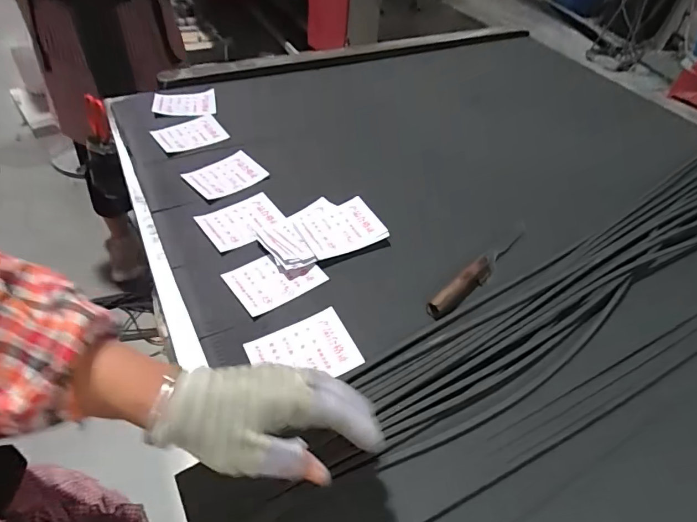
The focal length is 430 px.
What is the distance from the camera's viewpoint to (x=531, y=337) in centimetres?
47.4

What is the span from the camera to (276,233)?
540 millimetres

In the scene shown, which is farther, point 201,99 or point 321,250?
point 201,99

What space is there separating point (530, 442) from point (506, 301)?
0.534 feet

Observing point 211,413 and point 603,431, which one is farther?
point 603,431

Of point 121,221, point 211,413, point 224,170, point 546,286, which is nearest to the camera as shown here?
point 211,413

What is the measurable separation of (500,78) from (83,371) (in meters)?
1.05

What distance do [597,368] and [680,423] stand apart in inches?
3.43

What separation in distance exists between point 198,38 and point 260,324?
76.72 inches

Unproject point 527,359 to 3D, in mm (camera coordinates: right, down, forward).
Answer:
(191, 105, 457)

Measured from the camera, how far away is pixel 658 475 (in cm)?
39.1

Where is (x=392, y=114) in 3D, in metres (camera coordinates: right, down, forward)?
(0.105, -0.350, 1.024)

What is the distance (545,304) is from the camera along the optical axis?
50.6cm

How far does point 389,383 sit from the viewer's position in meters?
0.42

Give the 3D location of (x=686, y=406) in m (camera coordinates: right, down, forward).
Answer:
(0.349, 0.151, 0.443)

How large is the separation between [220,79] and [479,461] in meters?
0.72

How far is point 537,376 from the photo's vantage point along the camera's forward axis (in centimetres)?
44.4

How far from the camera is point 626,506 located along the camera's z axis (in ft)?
1.22

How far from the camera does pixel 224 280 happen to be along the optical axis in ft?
1.63

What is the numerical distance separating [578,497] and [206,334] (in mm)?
382

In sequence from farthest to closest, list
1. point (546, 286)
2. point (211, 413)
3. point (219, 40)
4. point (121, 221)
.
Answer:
point (219, 40) > point (121, 221) > point (546, 286) > point (211, 413)

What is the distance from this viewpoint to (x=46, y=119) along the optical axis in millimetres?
1811

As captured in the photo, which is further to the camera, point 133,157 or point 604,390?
point 133,157
